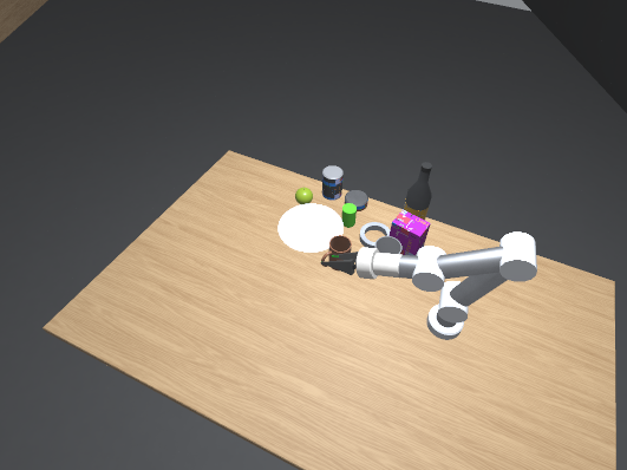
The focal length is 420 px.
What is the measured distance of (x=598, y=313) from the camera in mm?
1217

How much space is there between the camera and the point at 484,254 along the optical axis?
927mm

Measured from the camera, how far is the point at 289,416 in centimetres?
104.3

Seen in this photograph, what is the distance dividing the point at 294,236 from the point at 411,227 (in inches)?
15.80

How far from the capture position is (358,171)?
2.68m

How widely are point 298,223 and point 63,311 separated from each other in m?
0.74

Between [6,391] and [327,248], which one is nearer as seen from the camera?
[327,248]

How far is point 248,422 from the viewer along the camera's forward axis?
3.399 feet

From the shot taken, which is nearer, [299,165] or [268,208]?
[268,208]

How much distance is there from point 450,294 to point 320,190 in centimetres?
67.2

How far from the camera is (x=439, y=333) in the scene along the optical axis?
45.30 inches

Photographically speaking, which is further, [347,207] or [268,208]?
[268,208]

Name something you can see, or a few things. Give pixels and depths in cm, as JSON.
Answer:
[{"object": "can", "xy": [332, 182], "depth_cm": 146.1}, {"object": "plate", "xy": [309, 227], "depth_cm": 144.1}, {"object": "box", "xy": [410, 232], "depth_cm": 121.7}]

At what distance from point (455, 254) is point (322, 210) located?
1.985 feet

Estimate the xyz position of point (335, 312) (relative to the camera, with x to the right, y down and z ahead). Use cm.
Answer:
(6.7, 22.5, 122.9)

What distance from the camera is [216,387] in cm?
109.1

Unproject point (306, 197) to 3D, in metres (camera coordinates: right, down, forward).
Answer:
(-0.024, -0.133, 1.475)

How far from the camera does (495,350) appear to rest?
114.6 centimetres
